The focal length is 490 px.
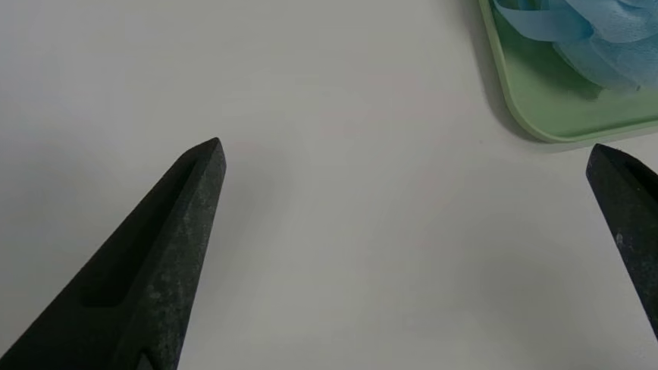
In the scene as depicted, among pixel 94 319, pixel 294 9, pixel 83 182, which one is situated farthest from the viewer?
pixel 294 9

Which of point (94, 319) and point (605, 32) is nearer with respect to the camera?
point (94, 319)

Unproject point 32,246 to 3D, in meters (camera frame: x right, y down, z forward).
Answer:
(-0.145, 0.030, 0.251)

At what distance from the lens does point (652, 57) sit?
227mm

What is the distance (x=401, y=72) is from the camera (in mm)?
283

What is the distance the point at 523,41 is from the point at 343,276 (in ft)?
0.59

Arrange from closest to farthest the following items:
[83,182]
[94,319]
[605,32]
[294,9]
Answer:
[94,319], [605,32], [83,182], [294,9]

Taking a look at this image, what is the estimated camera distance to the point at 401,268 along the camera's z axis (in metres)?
0.27

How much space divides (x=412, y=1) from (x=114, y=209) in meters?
0.20

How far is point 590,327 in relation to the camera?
0.27 m

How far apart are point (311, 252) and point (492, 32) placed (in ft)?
0.55

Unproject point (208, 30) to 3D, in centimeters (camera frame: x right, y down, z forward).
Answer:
(-6.6, -8.6, 27.6)

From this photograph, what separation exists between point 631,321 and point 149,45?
1.032ft

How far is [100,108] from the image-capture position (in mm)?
265

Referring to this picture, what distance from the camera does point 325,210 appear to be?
267 mm

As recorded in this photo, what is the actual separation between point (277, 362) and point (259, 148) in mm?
112

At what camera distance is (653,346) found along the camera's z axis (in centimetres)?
27.0

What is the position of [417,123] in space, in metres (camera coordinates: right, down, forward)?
(0.051, -0.036, 0.279)

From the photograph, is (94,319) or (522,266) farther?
(522,266)

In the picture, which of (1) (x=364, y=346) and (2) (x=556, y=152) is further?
(2) (x=556, y=152)

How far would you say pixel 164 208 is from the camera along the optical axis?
9.9 centimetres

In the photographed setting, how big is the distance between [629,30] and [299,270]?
202 millimetres

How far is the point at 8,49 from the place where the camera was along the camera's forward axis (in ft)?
0.87
